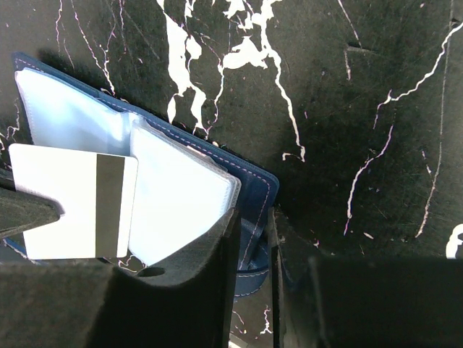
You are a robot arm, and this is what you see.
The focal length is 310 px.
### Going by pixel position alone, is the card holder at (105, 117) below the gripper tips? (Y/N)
N

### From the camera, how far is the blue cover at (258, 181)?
roughly 5.6 inches

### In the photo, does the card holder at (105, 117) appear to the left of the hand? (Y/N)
Y

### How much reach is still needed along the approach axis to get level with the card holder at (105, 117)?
roughly 1.6 inches

